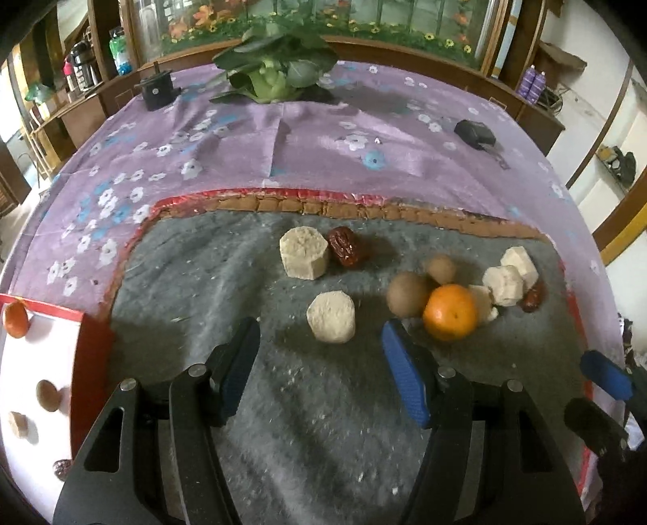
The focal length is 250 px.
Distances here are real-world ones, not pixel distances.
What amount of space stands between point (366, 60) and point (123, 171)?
114.6 centimetres

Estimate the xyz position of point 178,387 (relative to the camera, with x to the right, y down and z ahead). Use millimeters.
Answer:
(-46, 40, 64)

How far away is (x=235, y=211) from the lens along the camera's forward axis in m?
0.17

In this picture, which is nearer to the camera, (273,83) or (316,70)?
(316,70)

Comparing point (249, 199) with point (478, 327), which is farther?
point (249, 199)

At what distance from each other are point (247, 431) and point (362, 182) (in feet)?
0.63

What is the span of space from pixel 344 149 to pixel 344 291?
14.6 cm

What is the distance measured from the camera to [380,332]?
0.445 feet

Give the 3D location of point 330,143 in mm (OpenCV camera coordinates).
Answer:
(10, -119, 226)

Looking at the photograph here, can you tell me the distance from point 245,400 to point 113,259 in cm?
15.7

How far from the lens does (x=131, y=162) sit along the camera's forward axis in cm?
21.8

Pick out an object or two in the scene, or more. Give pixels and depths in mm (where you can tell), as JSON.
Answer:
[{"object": "white tray", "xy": [48, 363]}, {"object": "brown round fruit", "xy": [405, 293], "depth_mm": 128}, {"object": "pale chunk", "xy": [331, 316], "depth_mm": 124}, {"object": "grey mat", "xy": [315, 403], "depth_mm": 114}, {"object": "orange", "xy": [449, 311], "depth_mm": 118}, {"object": "leafy vegetable", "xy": [275, 68], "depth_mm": 228}]

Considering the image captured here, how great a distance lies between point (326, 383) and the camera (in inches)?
4.72

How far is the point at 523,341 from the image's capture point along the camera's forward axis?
132 millimetres

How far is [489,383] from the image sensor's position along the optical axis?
11.9 centimetres

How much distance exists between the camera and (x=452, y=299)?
12.0 cm

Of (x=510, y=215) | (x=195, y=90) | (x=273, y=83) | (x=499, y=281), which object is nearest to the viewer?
(x=499, y=281)

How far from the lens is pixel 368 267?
15.5cm
